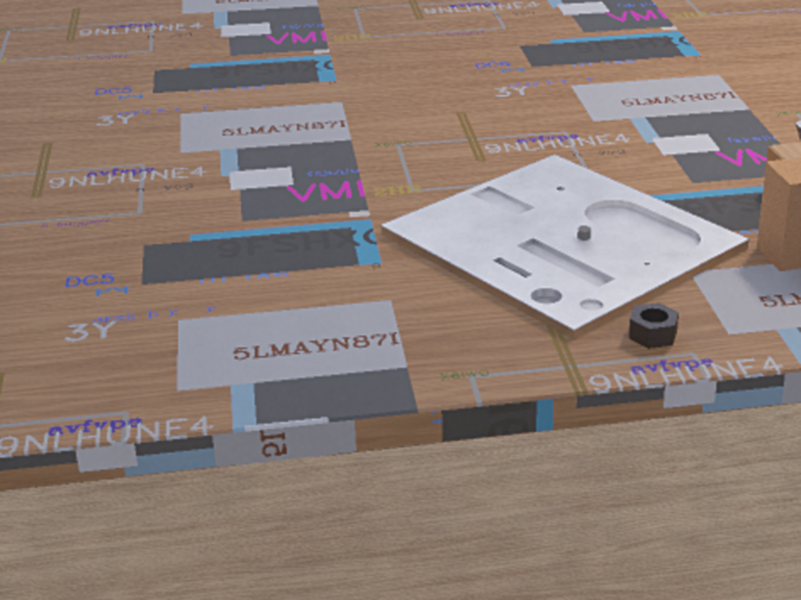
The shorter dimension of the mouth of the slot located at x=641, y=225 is 2.0 inches.
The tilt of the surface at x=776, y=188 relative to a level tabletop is 90°.
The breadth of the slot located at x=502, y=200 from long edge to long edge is 0.9 inches.
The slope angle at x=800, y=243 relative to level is 90°.
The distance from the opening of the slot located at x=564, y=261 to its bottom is 0.2 inches.
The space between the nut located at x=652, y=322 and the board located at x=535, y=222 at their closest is 0.6 inches.
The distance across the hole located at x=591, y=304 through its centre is 0.7 inches.
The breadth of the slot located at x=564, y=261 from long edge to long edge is 0.8 inches.
